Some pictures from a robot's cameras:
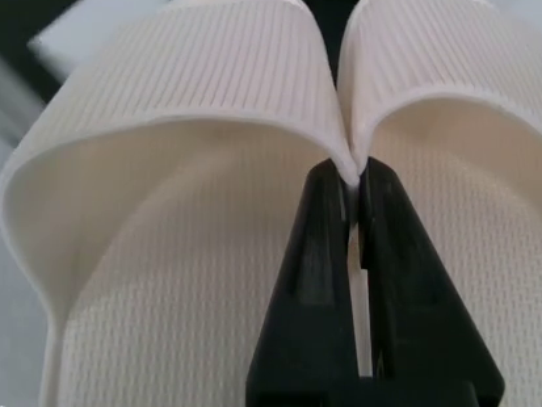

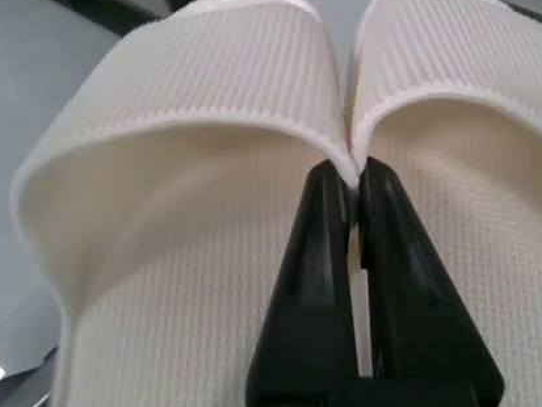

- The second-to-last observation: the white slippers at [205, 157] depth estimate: 190 mm
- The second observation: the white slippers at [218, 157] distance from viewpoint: 184 mm
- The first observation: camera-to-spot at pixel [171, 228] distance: 187 mm
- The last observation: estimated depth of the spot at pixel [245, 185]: 181 mm
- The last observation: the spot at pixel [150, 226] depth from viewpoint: 183 mm
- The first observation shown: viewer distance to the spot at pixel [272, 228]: 176 mm
